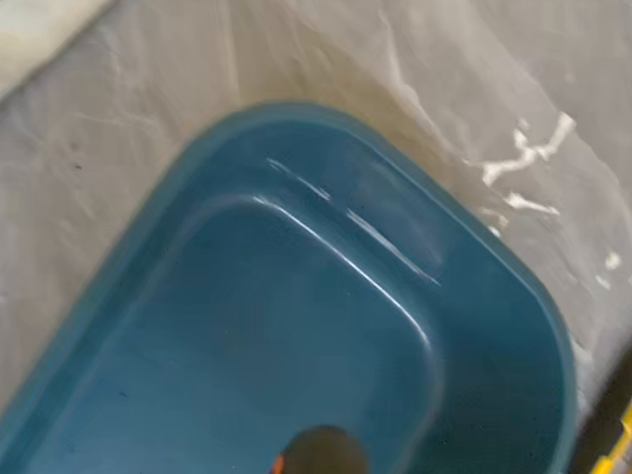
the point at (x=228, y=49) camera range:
0.237 m
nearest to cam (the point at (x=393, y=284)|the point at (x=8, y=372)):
The point at (x=8, y=372)
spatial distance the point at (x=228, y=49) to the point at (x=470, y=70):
0.115 m
